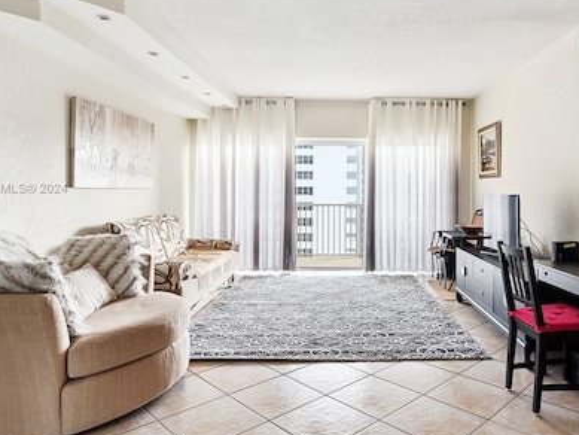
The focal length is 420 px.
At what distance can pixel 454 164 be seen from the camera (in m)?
5.52

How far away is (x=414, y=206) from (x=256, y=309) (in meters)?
2.73

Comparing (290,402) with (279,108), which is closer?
(290,402)

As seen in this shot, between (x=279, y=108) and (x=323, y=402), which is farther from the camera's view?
(x=279, y=108)

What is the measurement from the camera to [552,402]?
2.24 m

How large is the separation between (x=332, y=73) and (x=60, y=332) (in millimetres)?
3527

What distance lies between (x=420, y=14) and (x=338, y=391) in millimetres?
2643

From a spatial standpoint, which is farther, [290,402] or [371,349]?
[371,349]

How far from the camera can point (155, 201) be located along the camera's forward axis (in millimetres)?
5455

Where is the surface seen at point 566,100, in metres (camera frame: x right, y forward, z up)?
(2.31, 3.09, 0.97)

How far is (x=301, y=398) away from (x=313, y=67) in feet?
10.6

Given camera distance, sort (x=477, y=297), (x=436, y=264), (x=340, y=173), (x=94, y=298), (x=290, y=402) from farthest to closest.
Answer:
(x=340, y=173), (x=436, y=264), (x=477, y=297), (x=94, y=298), (x=290, y=402)

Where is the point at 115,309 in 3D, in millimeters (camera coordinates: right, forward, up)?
(-1072, 2900, -569)

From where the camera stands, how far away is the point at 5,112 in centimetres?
306

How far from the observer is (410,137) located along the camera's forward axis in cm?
562

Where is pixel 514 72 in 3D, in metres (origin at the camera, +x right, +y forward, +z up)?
(2.44, 4.09, 1.57)

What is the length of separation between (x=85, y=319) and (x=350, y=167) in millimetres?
4582

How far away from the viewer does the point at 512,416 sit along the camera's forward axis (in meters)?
2.13

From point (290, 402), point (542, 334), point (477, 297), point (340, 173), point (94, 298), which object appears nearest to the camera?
point (542, 334)

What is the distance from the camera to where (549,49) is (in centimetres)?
335

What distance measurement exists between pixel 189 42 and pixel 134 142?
4.78ft

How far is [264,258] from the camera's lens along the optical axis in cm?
599

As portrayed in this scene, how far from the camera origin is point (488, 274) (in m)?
3.39
